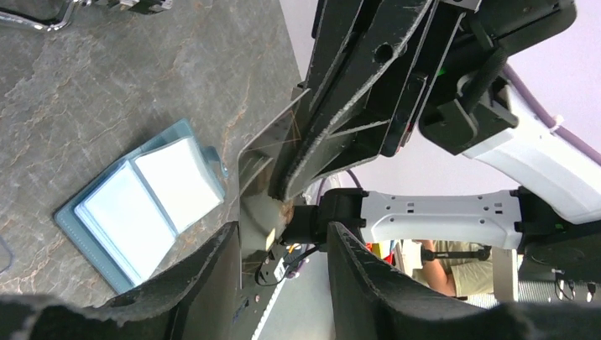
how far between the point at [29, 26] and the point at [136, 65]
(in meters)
about 0.102m
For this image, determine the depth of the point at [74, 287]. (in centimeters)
about 28.1cm
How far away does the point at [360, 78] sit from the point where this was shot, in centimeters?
about 16.8cm
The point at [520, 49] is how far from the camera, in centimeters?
about 25.6cm
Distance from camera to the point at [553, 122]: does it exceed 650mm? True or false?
false
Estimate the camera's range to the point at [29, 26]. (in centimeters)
about 26.3cm
